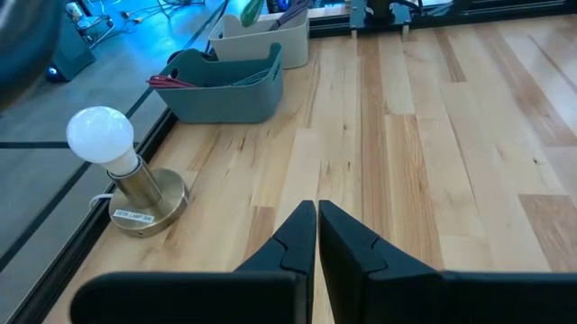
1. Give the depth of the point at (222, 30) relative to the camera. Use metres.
I'd say 0.63 meters.
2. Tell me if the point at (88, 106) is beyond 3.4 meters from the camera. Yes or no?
no
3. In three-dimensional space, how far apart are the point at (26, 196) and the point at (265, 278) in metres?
Roughly 2.35 meters in a straight line.
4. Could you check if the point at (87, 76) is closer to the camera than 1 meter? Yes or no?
no
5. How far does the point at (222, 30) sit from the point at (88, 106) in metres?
About 2.40 meters apart.
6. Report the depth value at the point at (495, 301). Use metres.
Estimated at 0.04 meters.
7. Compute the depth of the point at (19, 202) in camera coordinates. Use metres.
Somewhere near 1.72 meters.
